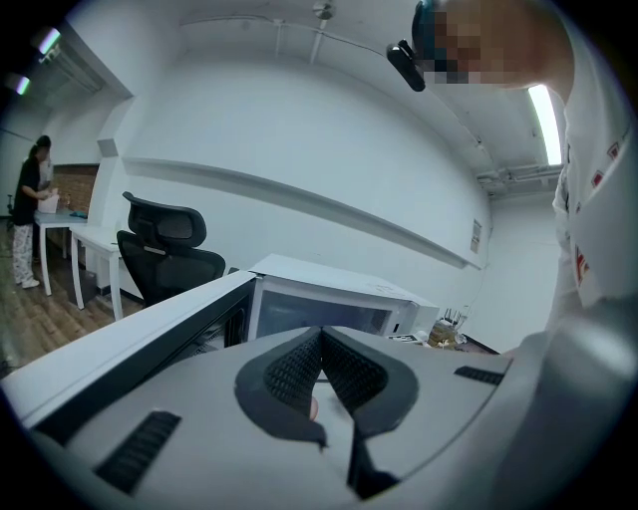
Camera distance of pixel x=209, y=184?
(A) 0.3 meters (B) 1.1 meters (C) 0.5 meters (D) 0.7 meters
(B)
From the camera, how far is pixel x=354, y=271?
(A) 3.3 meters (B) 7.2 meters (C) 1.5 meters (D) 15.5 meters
(C)
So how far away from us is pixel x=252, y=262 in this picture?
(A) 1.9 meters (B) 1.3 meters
(B)
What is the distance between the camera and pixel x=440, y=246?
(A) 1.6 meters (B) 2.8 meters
(A)
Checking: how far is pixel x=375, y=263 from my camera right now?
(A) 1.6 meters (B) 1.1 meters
(A)
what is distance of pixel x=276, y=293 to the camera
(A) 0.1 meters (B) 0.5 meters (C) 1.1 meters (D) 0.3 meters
(D)
